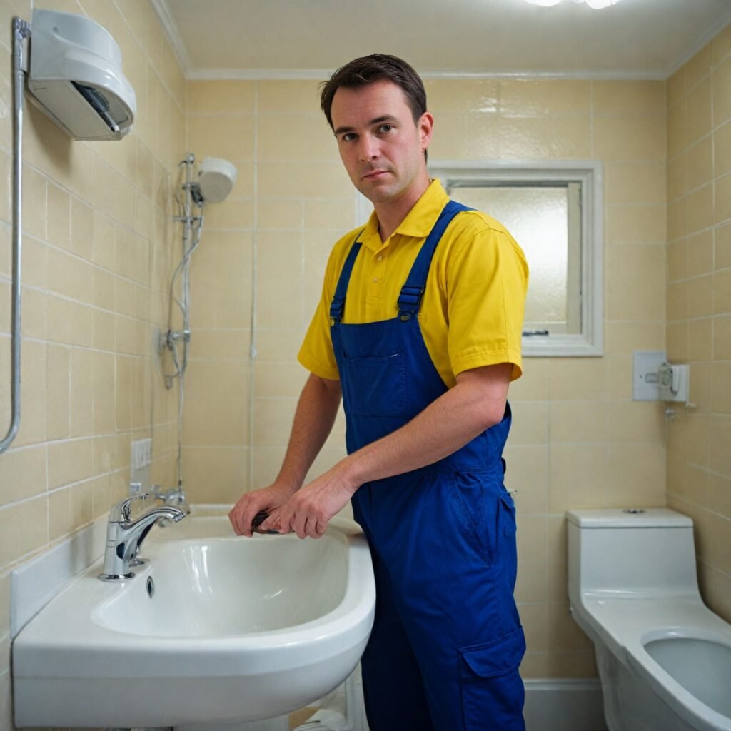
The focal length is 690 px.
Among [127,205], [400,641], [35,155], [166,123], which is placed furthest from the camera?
[166,123]

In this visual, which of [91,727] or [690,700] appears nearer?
[91,727]

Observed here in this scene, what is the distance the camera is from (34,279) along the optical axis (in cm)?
119

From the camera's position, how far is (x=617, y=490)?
246cm

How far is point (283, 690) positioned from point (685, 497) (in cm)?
182

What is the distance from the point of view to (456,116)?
2449 mm

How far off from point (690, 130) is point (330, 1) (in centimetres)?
125

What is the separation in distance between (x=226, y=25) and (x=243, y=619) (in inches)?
68.2

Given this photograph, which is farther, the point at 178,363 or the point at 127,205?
the point at 178,363

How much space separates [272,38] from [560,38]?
93 centimetres

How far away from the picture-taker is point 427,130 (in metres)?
1.52

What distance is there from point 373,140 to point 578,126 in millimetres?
1343

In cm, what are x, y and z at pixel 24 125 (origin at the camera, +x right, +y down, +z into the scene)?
(-57, -40, 115)

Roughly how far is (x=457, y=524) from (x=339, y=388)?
541 mm

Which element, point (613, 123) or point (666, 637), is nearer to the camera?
point (666, 637)

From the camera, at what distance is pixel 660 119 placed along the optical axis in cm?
246

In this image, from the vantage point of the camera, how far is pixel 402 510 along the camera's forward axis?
1.35m

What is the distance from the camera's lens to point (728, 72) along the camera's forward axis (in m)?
2.08

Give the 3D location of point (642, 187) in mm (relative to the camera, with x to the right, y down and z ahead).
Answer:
(989, -635, 2463)

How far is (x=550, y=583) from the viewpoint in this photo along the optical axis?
2441mm

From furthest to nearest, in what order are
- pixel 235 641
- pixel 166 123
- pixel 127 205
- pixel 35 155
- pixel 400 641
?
pixel 166 123 > pixel 127 205 > pixel 400 641 > pixel 35 155 > pixel 235 641

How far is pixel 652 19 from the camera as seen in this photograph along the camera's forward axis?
2.10 m

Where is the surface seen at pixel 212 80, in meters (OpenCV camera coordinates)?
(-0.54, -1.00, 2.43)
